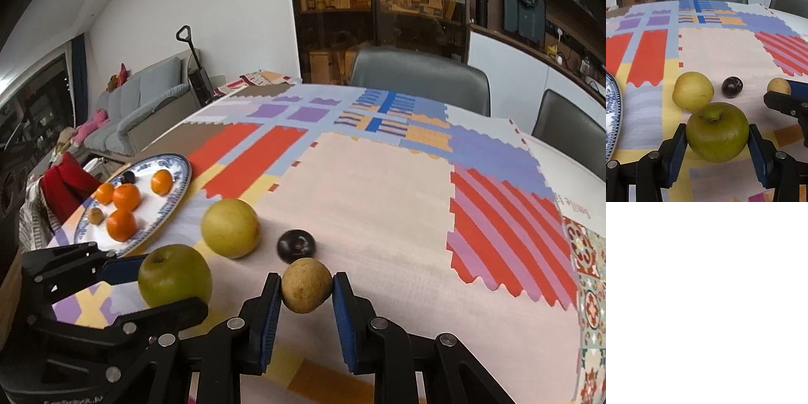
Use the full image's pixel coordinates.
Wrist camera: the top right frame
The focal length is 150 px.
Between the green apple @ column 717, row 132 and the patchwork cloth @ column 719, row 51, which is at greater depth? The patchwork cloth.
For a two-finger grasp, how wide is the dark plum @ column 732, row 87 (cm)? 3.1 cm.
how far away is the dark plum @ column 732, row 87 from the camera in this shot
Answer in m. 0.191 m.
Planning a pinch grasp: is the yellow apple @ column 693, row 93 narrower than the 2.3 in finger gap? Yes.
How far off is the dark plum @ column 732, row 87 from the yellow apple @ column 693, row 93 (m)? 0.058 m.
